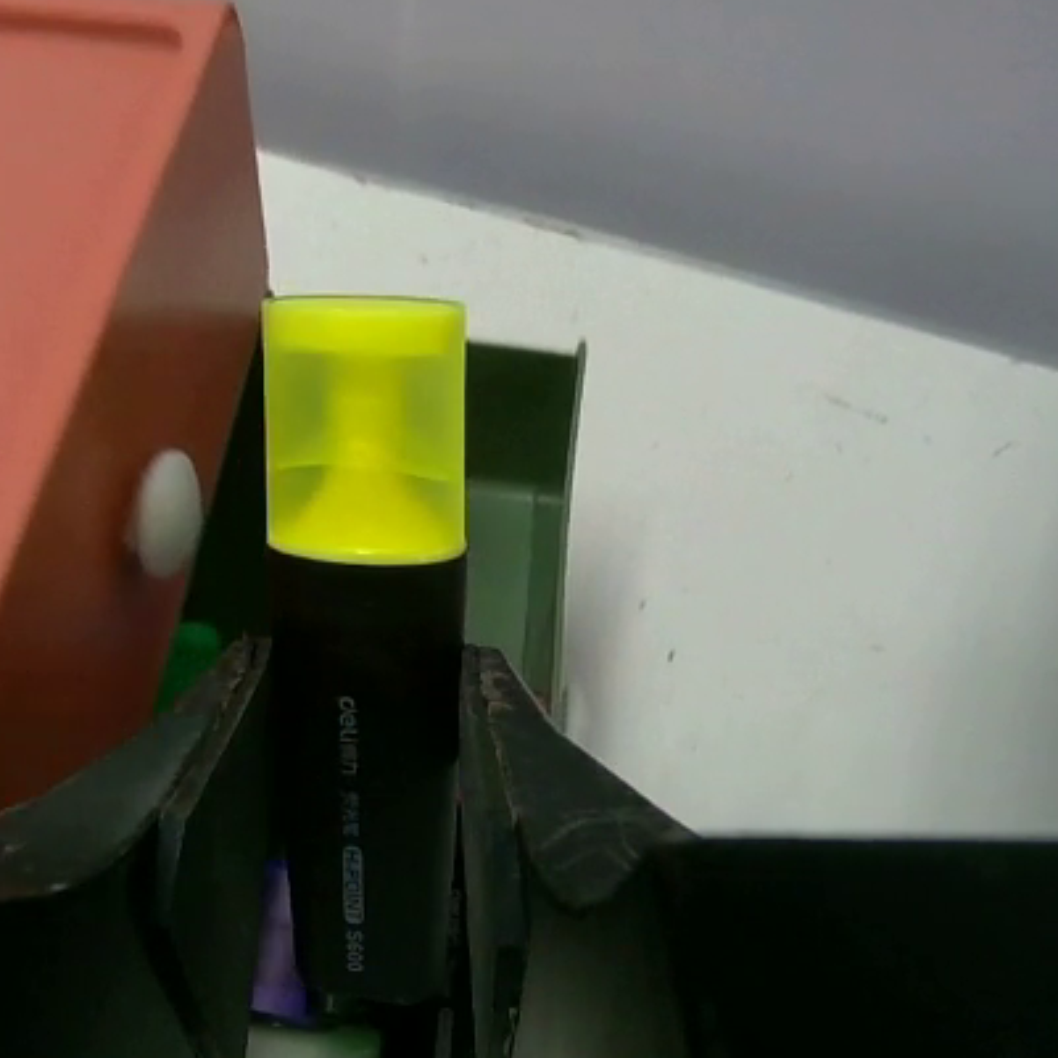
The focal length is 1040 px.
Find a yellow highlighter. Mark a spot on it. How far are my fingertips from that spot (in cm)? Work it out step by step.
Where the fingertips would meet: at (370, 670), depth: about 14.9 cm
Yellow highlighter: at (360, 370), depth: about 12.5 cm
Forward = object depth - fingertip depth = 12.5 - 14.9 = -2.4 cm
Right of the fingertips: about 0.0 cm
Down from the fingertips: about -3.9 cm
Straight-line distance = sqrt(forward^2 + right^2 + down^2) = sqrt((-2.4)^2 + 0.0^2 + (-3.9)^2) = 4.6 cm
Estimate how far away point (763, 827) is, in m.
0.331
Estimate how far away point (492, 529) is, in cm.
30.2
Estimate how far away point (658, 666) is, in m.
0.360
